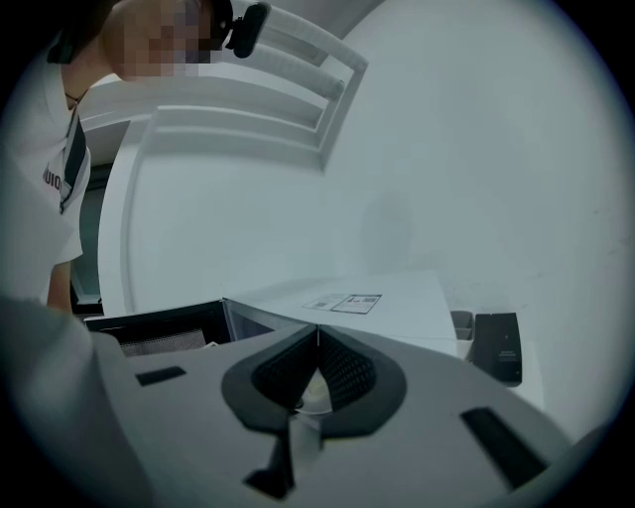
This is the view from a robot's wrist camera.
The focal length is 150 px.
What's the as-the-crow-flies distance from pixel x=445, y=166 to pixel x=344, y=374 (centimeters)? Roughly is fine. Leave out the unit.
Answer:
55
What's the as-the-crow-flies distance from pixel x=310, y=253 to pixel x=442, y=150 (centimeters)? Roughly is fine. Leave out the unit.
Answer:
65
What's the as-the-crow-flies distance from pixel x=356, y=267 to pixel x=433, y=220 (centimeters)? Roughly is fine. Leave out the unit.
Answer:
37
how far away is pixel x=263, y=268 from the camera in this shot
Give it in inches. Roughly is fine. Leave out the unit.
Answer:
23
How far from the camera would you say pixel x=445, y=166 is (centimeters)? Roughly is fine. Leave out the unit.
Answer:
33
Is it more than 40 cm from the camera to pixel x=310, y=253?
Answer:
yes
